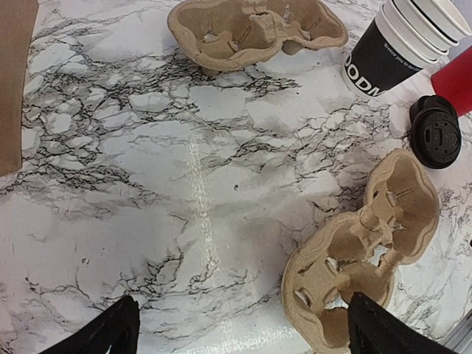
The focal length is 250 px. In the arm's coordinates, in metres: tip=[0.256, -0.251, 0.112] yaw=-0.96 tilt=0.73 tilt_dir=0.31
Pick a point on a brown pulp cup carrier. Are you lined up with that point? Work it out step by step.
Brown pulp cup carrier: pixel (397, 217)
Where the gripper would land if it went straight down: (210, 280)
Offset right in the image ≈ 0.211 m
Offset up in the image ≈ 0.049 m
Image right, in the arm's axes = (cos(yaw), sin(yaw)) = (cos(-0.96), sin(-0.96)) = (0.574, -0.819)
Image up, in the arm's axes = (-sin(yaw), cos(yaw)) = (0.819, 0.574)
Move = offset right * image right + offset up * image up = 0.211 * (0.574, -0.819) + 0.049 * (0.819, 0.574) = (0.161, -0.145) m
New position = tip + move = (0.256, -0.251) + (0.161, -0.145) = (0.417, -0.396) m
Length of the move = sqrt(0.161^2 + (-0.145)^2) = 0.217 m
Lined up (within 0.02 m)? 0.217 >= 0.02, so no
